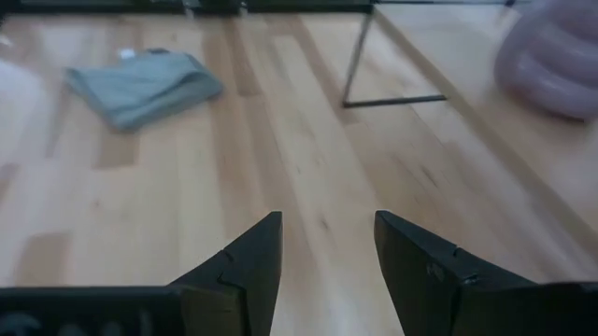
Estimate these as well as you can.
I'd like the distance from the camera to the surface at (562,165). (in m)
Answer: 0.200 meters
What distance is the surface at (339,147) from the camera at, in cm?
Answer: 40.2 centimeters
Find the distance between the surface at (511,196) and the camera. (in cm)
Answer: 37.7 centimeters
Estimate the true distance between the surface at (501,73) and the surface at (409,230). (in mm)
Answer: 182 millimeters
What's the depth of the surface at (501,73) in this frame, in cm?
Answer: 20.7 centimeters
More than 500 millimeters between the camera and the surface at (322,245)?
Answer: no
